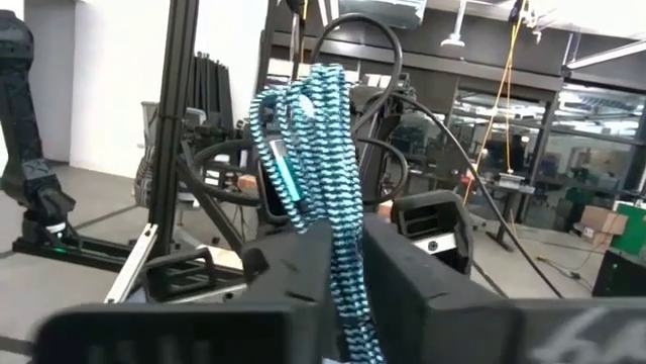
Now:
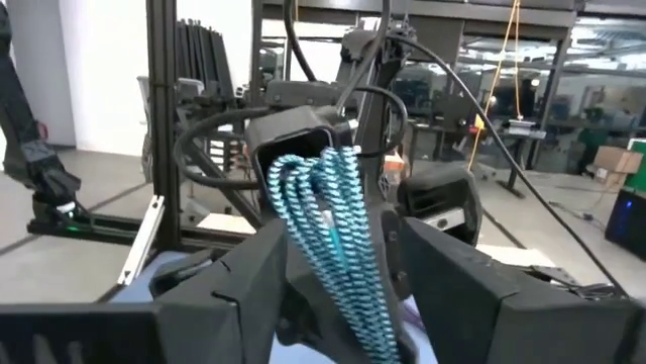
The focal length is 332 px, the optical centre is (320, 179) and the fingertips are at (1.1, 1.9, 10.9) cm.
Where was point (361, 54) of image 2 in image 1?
[365, 107]
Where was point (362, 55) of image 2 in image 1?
[366, 108]
